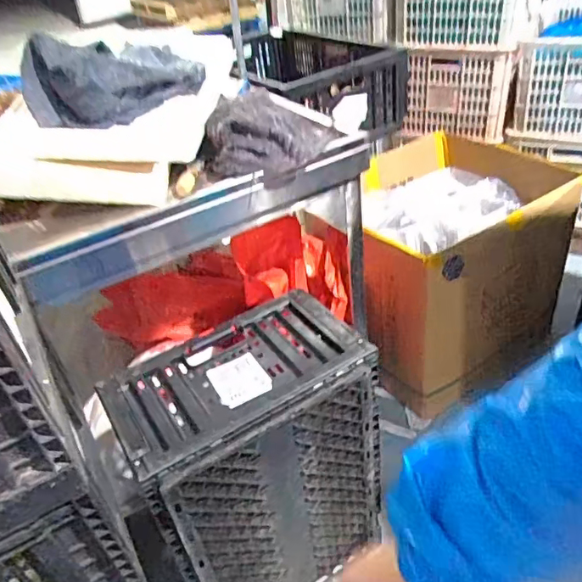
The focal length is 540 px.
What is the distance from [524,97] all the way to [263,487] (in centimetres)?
142.5

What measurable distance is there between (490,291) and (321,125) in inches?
22.29

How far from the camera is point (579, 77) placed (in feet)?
5.155

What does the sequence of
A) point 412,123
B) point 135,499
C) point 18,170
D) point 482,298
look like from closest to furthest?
point 135,499, point 18,170, point 482,298, point 412,123

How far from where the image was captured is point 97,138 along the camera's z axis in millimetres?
875

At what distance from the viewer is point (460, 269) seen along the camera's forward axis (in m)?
1.163

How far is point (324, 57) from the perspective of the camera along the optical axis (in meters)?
1.535

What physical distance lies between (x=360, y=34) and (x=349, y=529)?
54.78 inches

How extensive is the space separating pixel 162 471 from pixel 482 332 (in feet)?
2.852

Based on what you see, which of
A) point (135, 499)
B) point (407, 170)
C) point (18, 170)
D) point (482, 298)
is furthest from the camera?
point (407, 170)

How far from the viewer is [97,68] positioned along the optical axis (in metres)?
0.861

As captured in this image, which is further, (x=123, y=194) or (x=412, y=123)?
(x=412, y=123)

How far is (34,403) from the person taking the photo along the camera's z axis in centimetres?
41.4

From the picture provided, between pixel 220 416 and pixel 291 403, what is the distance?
104mm

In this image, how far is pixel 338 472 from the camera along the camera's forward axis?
0.924m

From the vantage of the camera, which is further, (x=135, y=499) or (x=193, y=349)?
(x=193, y=349)

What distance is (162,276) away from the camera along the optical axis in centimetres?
114.5

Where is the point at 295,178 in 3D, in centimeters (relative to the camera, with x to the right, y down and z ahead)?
(0.8, -18.8, 89.9)

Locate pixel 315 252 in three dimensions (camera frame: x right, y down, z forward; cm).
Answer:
(5.9, -9.4, 130.5)

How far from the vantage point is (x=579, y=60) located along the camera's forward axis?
1.536m

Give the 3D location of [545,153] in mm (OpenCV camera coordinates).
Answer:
(807, -436, 1698)

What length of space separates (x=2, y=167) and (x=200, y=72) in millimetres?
386

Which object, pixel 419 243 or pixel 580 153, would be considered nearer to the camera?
pixel 419 243
